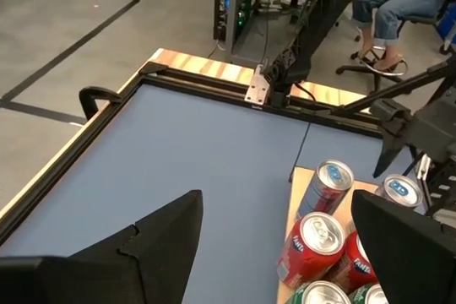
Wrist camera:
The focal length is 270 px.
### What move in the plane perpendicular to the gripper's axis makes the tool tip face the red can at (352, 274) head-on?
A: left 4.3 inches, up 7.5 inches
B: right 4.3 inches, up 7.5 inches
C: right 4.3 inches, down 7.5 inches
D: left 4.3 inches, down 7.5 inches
C

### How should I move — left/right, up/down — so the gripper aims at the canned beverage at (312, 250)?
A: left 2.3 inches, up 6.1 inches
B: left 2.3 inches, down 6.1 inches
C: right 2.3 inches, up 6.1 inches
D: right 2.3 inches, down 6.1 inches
D

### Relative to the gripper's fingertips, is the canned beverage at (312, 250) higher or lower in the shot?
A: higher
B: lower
B

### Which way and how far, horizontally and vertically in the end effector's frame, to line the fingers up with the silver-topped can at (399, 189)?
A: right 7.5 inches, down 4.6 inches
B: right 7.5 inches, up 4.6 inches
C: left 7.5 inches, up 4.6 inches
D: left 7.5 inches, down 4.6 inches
A

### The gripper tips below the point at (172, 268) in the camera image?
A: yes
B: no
B

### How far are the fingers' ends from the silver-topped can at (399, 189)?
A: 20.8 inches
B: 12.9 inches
B

